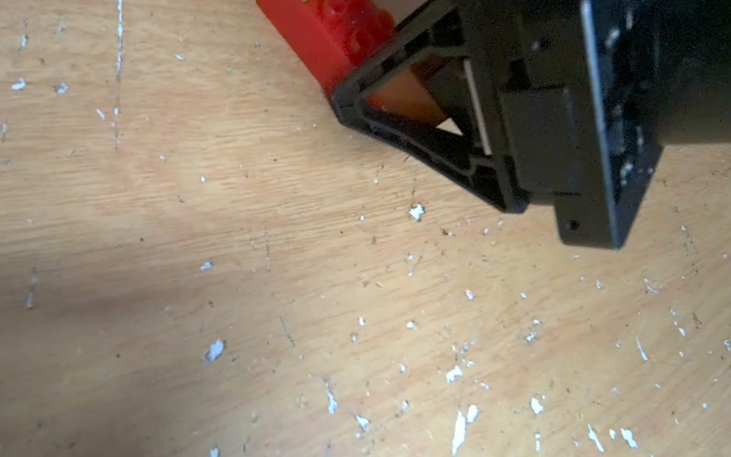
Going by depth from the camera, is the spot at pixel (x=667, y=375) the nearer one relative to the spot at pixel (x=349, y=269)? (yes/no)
no
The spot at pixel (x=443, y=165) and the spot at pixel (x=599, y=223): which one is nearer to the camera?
the spot at pixel (x=599, y=223)
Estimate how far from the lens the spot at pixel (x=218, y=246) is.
15.7cm
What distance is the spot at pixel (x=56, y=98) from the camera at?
13.6cm
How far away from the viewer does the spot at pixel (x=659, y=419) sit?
28.0cm
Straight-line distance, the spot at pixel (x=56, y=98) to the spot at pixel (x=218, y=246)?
6.7cm
